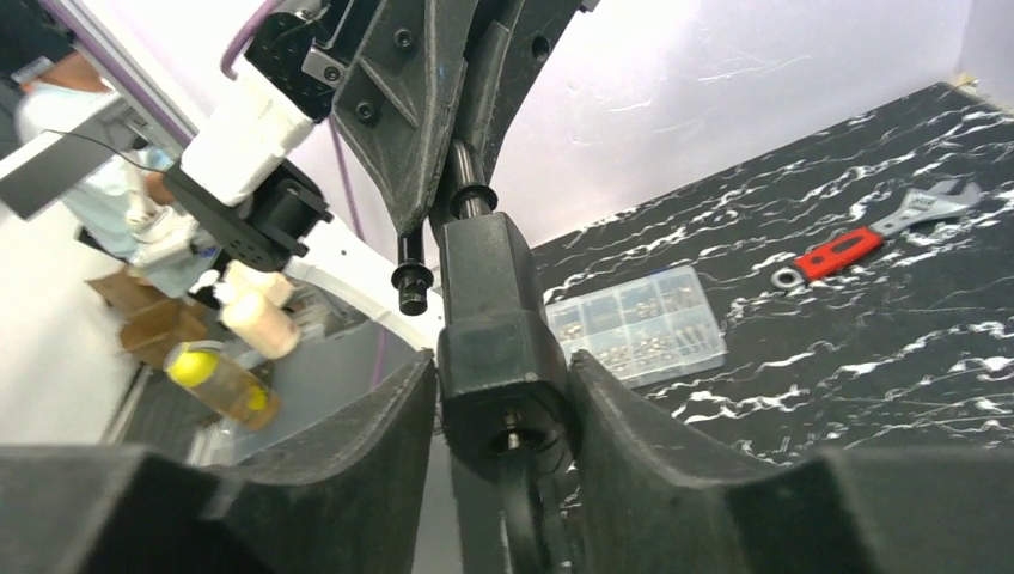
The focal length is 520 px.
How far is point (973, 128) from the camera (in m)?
0.679
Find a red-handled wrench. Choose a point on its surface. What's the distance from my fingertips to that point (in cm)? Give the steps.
Where the fingertips would meet: at (501, 358), depth ≈ 14.9 cm
Red-handled wrench: at (927, 206), depth ≈ 61.7 cm
Ahead = object depth - fingertip depth = 61.7 - 14.9 = 46.8 cm
Right of the fingertips ≈ 50.7 cm
Down from the fingertips ≈ -12.3 cm
Total distance = sqrt(ahead^2 + right^2 + down^2) = sqrt(46.8^2 + 50.7^2 + (-12.3)^2) = 70.1 cm
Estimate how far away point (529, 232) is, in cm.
87.5
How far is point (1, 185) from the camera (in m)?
0.717
